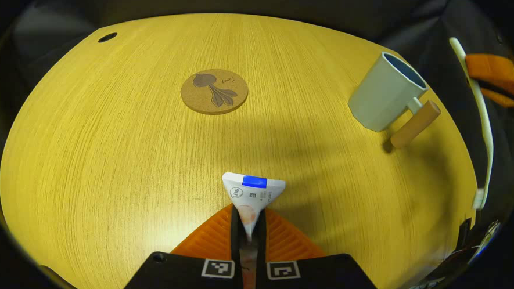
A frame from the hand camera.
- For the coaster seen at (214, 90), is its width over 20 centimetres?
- no
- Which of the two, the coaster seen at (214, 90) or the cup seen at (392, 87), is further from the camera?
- My answer is the coaster.
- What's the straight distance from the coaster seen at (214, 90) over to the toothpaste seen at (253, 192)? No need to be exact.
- About 15 centimetres apart.
